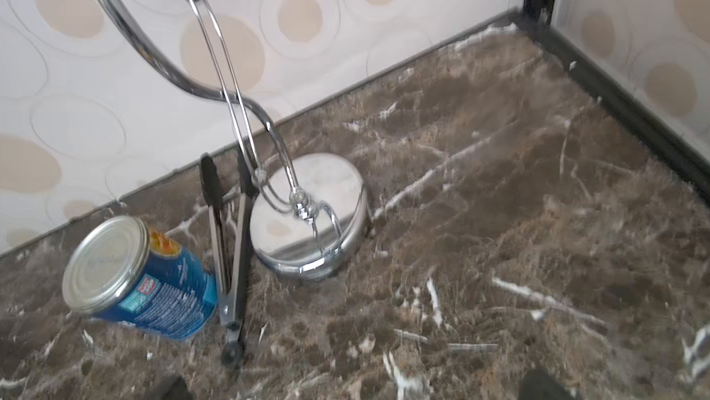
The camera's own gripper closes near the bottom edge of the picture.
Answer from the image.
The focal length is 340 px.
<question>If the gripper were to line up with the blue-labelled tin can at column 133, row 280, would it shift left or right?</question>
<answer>Left</answer>
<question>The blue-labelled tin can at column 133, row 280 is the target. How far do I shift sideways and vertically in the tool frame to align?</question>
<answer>Left: 7.4in; down: 3.7in</answer>
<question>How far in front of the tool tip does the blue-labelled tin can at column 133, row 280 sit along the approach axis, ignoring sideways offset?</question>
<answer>6.3in</answer>
